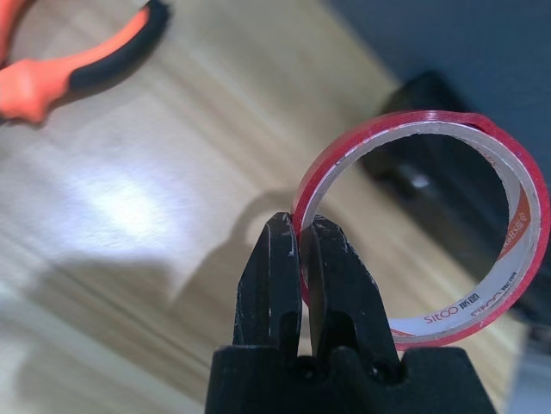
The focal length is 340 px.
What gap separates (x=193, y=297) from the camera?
0.525 ft

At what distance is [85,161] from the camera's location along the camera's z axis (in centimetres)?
15.3

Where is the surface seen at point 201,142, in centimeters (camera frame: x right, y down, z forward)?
(-3.6, -3.1, 17.7)

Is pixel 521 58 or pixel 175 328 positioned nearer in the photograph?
pixel 175 328

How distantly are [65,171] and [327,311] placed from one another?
130 mm

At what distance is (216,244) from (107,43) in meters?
0.11

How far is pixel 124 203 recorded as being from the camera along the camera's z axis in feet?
0.51

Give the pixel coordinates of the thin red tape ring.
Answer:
(430, 229)

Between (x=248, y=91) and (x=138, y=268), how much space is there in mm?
111

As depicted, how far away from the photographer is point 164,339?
0.497ft

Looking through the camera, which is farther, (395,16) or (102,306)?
(395,16)

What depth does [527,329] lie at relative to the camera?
26.2 cm

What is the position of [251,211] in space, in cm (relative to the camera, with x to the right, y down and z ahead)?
(-1.0, 0.4, 18.1)

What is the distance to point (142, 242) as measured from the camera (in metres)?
0.16

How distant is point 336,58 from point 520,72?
108 mm

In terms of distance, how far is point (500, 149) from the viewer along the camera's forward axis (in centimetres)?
11.1

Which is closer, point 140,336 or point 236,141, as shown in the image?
point 140,336

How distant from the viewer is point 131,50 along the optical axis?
16.5 centimetres
